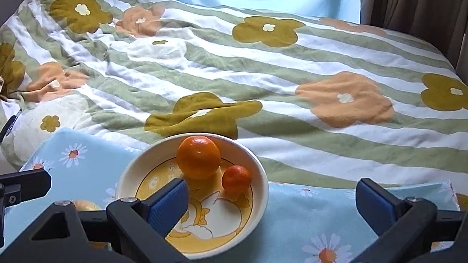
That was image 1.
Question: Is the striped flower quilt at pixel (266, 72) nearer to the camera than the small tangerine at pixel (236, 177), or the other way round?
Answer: small tangerine

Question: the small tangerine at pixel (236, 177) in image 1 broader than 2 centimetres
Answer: yes

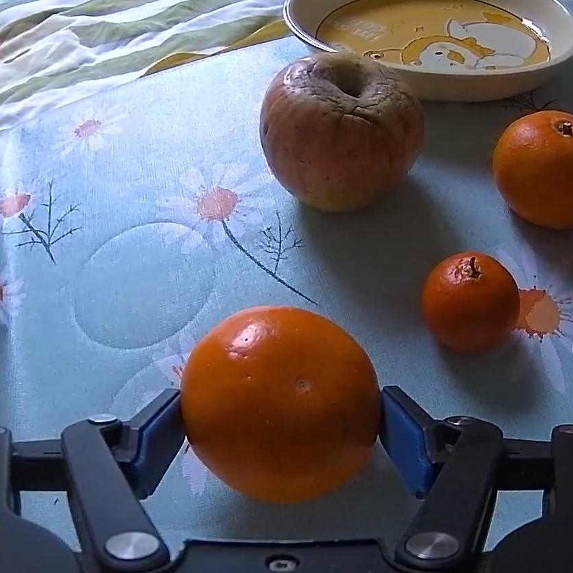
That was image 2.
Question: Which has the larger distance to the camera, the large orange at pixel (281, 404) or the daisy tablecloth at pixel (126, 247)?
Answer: daisy tablecloth

